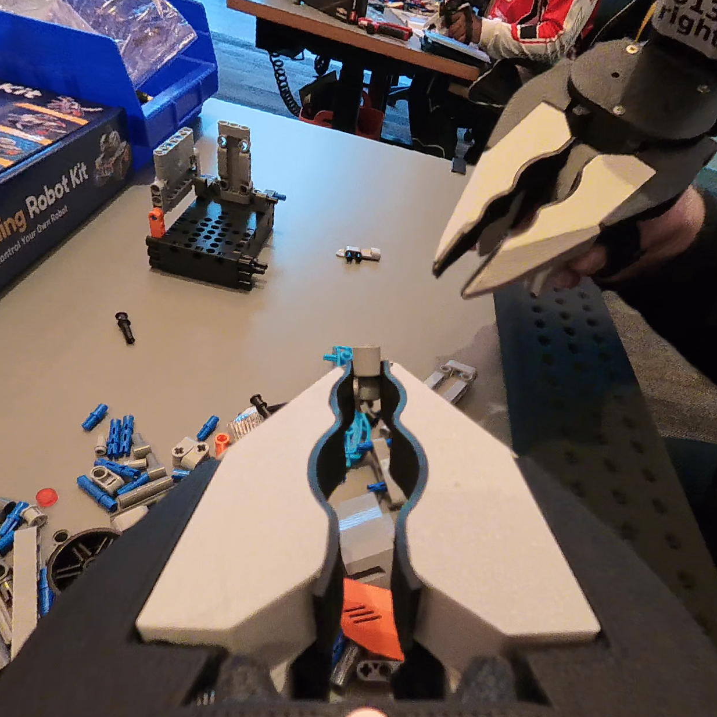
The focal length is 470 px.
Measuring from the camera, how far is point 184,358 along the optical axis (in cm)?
29.5

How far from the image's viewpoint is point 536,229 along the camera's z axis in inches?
8.34

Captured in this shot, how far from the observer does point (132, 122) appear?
42.9cm

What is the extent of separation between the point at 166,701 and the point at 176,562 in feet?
0.070

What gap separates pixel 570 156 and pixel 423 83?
1.590m

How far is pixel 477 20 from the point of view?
160.1 cm

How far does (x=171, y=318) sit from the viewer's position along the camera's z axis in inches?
12.65

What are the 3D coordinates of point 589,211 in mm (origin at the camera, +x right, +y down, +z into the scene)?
(102, -63, 213)

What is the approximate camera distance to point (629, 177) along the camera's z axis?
21.9 cm

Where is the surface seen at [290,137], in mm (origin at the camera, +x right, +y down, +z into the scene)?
(-80, -259, 606)

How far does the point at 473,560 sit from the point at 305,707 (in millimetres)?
33

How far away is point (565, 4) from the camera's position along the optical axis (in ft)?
5.053

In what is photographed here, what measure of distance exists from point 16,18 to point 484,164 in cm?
38.4

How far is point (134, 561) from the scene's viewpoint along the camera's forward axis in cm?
7.1

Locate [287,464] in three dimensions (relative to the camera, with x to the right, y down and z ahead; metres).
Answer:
(-0.014, 0.022, 0.091)

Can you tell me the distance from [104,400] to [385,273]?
0.244 m

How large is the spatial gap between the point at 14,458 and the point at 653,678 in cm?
26.4

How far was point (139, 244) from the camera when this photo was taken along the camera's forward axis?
1.242 feet
